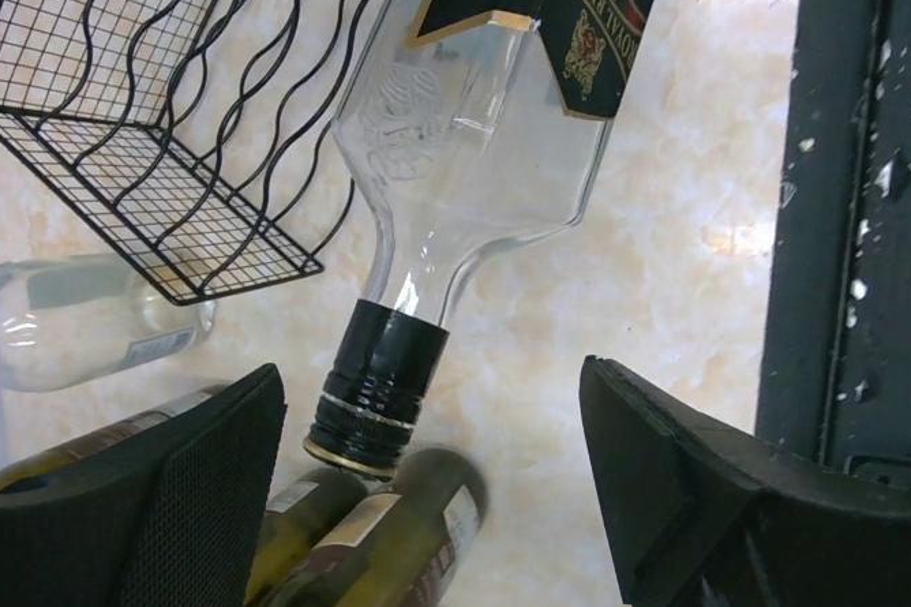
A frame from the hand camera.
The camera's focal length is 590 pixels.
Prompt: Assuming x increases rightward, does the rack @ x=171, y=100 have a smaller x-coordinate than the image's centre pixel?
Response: Yes.

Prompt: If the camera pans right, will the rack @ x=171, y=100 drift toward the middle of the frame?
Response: No.

